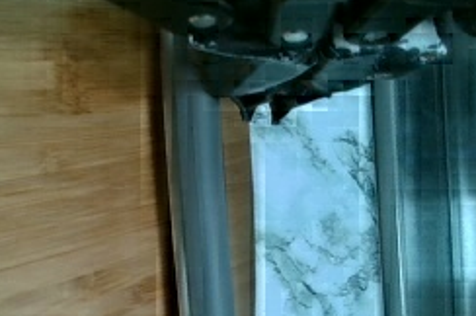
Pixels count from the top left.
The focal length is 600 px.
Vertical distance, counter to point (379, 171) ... 0.0 centimetres.
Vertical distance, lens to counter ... 15.8 centimetres.
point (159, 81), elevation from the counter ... 2.1 centimetres.
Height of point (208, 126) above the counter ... 3.5 centimetres.
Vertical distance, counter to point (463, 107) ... 3.9 centimetres.
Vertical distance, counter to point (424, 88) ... 2.3 centimetres.
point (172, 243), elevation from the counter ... 2.2 centimetres.
